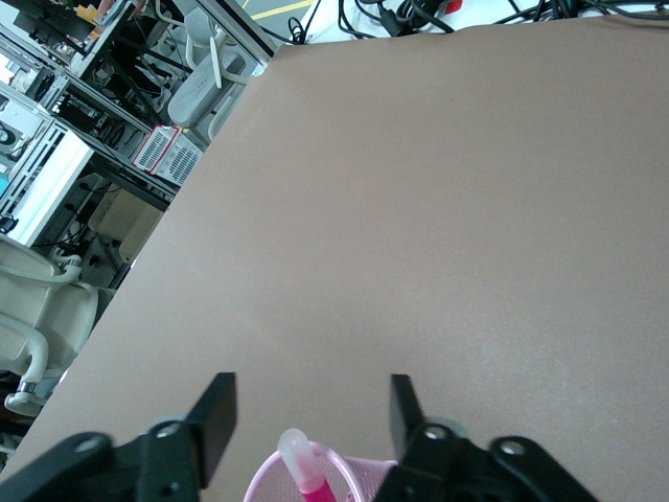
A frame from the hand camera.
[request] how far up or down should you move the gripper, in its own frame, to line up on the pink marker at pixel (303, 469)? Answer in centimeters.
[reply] Down 3.8 centimeters.
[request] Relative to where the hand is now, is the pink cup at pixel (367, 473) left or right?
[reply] Right.
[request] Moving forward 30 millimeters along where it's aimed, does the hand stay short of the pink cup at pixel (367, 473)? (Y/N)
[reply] Y.
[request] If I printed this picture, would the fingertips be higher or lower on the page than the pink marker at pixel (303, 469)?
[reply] Higher.
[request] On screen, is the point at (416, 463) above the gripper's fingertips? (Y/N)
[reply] N.
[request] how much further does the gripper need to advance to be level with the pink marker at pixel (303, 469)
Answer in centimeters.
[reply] 1.8 centimeters.
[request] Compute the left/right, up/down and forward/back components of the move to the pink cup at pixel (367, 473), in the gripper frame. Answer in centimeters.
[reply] Right 2.6 centimeters, down 5.9 centimeters, forward 4.6 centimeters.
